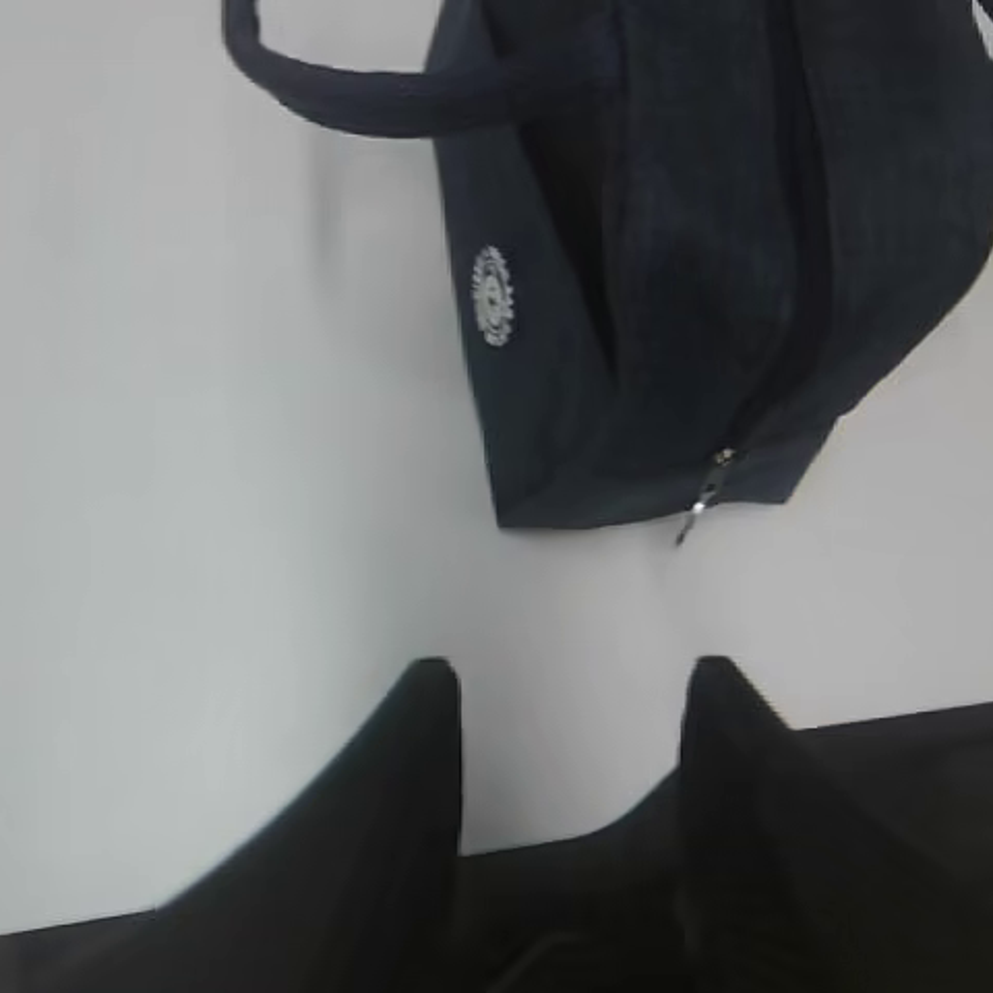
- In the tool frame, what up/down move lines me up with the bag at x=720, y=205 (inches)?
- Up 1.8 inches
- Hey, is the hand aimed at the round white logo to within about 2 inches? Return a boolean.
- True
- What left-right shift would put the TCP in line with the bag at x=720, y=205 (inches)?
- Right 1.5 inches
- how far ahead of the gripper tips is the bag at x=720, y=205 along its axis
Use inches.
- About 6.0 inches
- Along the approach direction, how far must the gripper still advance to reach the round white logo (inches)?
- About 10.0 inches
